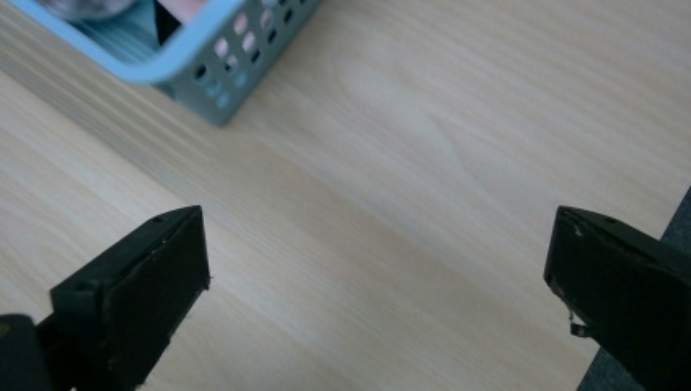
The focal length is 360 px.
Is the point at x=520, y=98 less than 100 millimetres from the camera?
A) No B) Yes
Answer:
A
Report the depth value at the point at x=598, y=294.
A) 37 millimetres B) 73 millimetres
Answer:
B
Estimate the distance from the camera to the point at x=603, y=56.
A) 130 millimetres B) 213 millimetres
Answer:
B
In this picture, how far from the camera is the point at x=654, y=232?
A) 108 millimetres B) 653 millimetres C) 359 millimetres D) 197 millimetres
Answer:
D
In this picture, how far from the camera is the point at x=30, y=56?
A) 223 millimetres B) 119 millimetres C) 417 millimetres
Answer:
A
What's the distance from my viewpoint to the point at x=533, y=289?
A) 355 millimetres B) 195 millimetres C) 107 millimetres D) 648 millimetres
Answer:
B
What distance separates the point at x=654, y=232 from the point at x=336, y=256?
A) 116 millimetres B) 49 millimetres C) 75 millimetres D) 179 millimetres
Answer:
D
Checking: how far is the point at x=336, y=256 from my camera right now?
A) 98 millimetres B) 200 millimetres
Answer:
B
